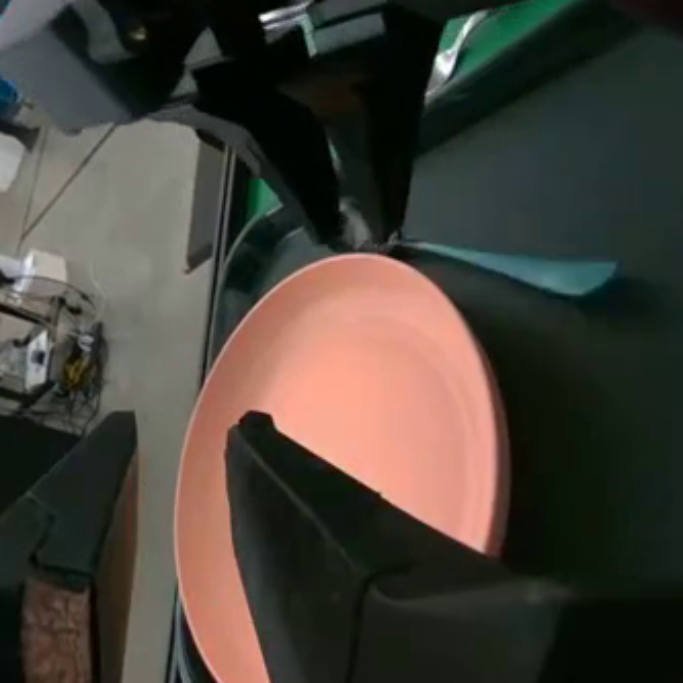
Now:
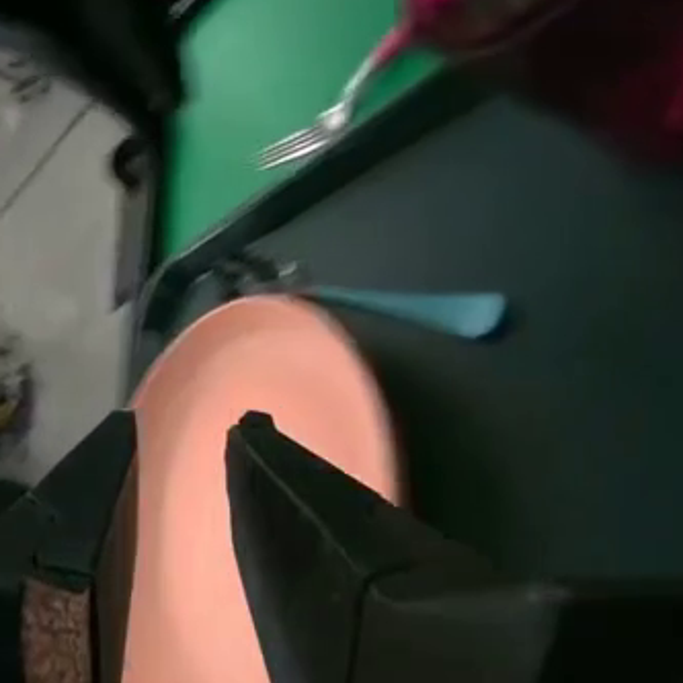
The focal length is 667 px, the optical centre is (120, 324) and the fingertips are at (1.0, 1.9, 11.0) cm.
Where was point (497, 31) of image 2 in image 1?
out of view
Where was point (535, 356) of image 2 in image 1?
[662, 324]
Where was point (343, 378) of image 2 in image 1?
[442, 341]
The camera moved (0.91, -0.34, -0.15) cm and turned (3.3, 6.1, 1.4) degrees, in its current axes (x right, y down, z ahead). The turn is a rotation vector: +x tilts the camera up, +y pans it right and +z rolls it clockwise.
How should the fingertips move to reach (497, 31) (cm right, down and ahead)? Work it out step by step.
Same point in image 1: out of view, so can't triangulate
Depth ≈ 22.4 cm
Right of the camera ≈ 12.8 cm
Down from the camera ≈ -10.0 cm
From the fingertips = (right, down, depth) - fingertips = (12.8, -10.0, 22.4) - (1.0, 1.9, 11.0) = (11.8, -11.9, 11.4) cm
Between the fingers? no
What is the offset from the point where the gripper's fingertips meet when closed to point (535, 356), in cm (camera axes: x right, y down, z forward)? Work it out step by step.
Same point in image 1: (662, 324)
Lens distortion: small, but there's too little parallax to triangulate reliably
Depth ≈ 28.2 cm
Right of the camera ≈ 17.7 cm
Down from the camera ≈ 1.4 cm
From the fingertips = (right, down, depth) - fingertips = (17.7, 1.4, 28.2) - (1.0, 1.9, 11.0) = (16.7, -0.5, 17.2) cm
Between the fingers? no
